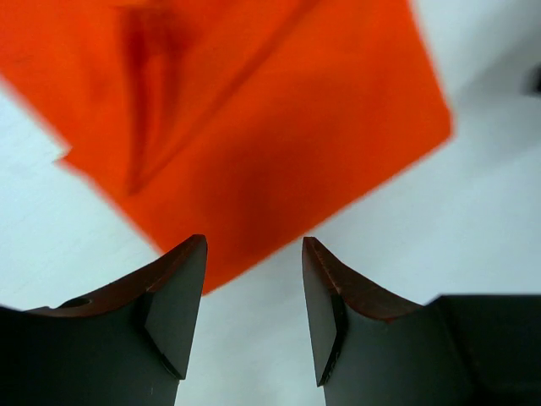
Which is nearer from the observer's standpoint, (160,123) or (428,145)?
(160,123)

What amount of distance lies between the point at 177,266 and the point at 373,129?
0.17m

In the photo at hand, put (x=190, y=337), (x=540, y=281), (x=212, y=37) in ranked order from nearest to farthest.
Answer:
(x=190, y=337)
(x=212, y=37)
(x=540, y=281)

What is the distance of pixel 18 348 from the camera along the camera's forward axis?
0.04 m

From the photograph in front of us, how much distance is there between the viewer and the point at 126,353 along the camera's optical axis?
6.8 cm

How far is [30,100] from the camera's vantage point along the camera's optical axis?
20.2 centimetres

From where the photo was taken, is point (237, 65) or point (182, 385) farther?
point (182, 385)

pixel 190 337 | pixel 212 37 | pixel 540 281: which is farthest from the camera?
pixel 540 281

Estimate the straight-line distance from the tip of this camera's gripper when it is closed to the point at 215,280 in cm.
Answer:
12.6

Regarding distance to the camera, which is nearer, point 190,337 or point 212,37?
point 190,337

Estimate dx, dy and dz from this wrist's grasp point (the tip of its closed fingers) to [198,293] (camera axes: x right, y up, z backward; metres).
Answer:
(-0.022, -0.019, 0.013)

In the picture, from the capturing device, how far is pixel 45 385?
49 mm

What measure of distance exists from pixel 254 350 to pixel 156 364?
241 mm

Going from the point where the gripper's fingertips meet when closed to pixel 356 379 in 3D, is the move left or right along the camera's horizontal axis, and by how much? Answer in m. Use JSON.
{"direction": "right", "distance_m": 0.024}

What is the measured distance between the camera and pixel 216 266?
0.26 metres

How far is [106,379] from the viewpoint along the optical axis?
0.212 ft

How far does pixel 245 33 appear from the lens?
0.641 ft

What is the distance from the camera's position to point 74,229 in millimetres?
241

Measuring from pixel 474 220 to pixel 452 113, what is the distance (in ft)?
0.31

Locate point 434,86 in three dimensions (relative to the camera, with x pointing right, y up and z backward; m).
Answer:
(0.113, 0.080, -0.219)

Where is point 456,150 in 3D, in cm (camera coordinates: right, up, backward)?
(14.2, 4.2, -24.4)

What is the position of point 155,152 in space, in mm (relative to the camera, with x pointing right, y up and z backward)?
(-72, 35, -218)

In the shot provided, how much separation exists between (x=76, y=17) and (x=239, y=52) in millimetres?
93

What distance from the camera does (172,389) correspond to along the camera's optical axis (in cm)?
10.1

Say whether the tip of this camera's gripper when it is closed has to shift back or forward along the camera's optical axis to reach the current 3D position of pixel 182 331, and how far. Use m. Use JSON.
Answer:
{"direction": "back", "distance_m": 0.039}

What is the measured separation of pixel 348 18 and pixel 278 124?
75 mm

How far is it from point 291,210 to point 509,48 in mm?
180
